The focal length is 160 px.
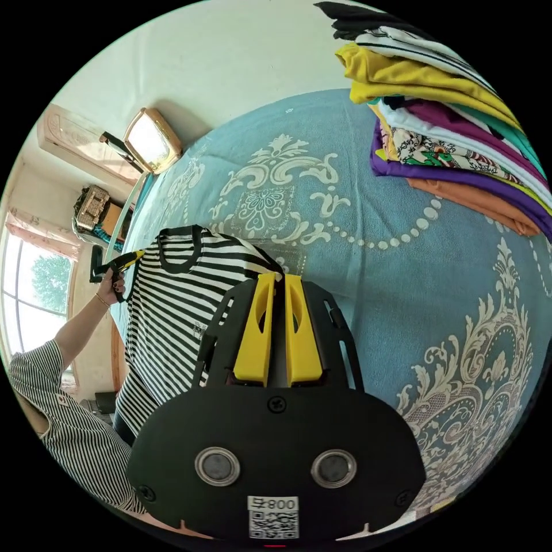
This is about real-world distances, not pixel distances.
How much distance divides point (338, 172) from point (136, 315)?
0.686 metres

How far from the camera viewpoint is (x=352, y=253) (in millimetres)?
190

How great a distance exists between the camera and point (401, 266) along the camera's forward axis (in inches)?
6.24

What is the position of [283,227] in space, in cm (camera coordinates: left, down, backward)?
(-0.7, -8.2, -24.5)

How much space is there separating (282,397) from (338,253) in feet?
0.605

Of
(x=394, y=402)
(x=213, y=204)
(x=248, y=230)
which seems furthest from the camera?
(x=213, y=204)

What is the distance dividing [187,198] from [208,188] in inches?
4.28

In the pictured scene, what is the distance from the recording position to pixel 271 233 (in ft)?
0.825

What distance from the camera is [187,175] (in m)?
0.495

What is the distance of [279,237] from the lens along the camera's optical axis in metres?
0.243

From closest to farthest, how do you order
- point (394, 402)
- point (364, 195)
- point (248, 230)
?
point (394, 402), point (364, 195), point (248, 230)

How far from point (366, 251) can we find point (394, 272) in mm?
44

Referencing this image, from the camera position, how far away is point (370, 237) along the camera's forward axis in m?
0.183

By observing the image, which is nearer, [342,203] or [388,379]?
[388,379]

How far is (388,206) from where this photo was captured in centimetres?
17.8

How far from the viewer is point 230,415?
4.1 centimetres

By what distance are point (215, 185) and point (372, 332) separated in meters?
0.464

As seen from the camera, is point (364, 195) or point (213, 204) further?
point (213, 204)

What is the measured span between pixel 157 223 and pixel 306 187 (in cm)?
60.7

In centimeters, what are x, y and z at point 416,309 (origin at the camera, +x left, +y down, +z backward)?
(-15.5, 3.3, -14.1)

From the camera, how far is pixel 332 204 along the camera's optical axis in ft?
0.710

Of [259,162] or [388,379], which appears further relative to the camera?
[259,162]

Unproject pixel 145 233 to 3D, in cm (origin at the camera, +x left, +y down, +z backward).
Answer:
(60.5, -21.2, -56.7)
